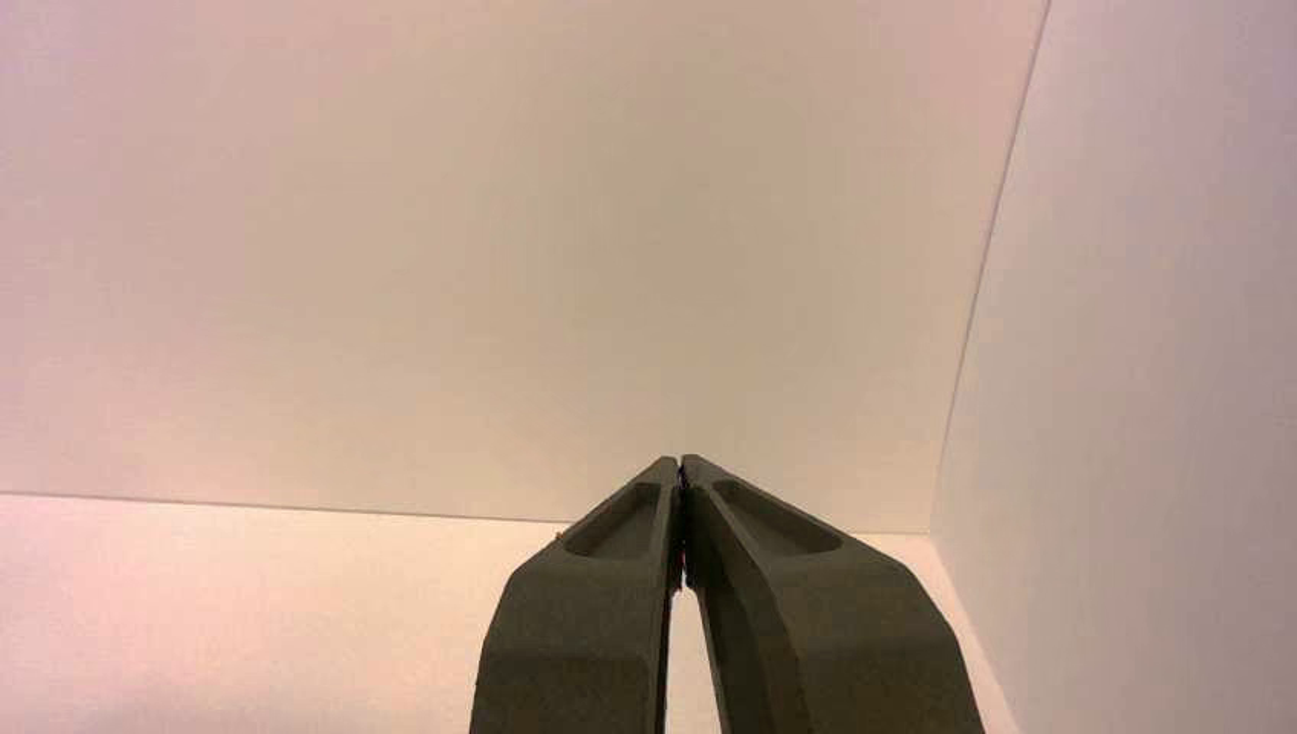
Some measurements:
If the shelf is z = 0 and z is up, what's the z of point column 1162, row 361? It's 29.7 centimetres up.
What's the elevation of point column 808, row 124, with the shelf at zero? Its height is 40.1 centimetres.
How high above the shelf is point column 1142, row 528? Its height is 20.1 centimetres.
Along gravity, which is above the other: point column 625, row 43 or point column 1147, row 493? It's point column 625, row 43.
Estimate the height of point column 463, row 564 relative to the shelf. Its height is 0.0 centimetres.
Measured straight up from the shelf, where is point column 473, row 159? It's 36.9 centimetres up.
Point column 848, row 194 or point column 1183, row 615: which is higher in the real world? It's point column 848, row 194.
